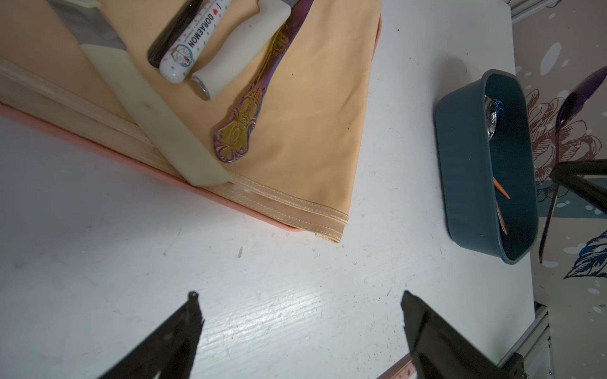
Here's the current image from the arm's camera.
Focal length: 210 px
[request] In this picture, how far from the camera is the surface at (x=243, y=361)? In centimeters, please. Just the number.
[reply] 16.8
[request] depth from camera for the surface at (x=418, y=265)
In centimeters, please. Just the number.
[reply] 28.6
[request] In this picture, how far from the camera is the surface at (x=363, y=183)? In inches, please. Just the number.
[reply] 9.5
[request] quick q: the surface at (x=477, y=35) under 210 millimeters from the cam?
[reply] no
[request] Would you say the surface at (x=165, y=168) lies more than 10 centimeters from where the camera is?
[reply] yes
